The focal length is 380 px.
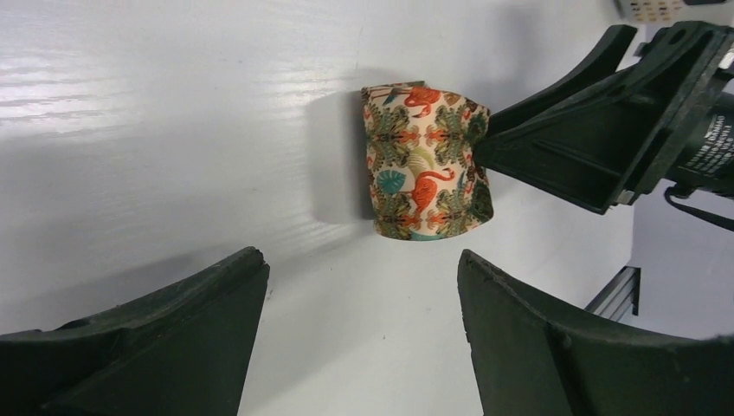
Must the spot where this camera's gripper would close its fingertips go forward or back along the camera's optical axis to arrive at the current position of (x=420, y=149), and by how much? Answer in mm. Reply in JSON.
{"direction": "forward", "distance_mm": 31}

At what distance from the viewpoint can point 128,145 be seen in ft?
0.443

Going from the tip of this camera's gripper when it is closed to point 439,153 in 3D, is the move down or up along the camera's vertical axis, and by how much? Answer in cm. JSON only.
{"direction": "up", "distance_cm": 4.5}

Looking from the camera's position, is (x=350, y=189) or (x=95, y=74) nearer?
(x=95, y=74)

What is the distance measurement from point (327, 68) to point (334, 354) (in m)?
0.155

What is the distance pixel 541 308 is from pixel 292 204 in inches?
5.05

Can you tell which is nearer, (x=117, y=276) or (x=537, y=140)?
(x=117, y=276)

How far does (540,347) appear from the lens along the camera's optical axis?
7.3cm

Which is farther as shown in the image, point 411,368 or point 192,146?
point 411,368

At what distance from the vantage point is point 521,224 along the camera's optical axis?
35.1 cm

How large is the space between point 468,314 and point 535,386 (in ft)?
0.173

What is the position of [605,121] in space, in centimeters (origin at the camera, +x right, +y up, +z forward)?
(12.6, 4.9, 20.1)

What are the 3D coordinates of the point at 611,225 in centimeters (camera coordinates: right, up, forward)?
(34.9, -1.9, 54.4)

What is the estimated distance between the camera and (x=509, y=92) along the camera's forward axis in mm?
309

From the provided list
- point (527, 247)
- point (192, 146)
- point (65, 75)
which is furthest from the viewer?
point (527, 247)

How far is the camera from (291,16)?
172 mm

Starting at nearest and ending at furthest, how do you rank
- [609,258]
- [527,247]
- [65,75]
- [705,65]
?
[65,75], [705,65], [527,247], [609,258]

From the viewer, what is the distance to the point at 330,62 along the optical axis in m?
0.189

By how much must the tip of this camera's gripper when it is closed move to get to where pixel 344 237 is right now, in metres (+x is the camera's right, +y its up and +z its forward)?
(-0.010, 0.002, 0.059)

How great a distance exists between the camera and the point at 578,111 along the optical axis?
0.201 meters

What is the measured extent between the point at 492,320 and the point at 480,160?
5.36 inches

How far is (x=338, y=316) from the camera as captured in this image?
0.212 m

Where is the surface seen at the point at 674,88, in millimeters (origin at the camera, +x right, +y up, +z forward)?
(148, 61, 182)

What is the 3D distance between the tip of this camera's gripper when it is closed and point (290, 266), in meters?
0.053

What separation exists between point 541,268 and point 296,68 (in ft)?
1.078

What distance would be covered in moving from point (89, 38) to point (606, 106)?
231mm

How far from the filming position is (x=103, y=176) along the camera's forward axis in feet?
0.430
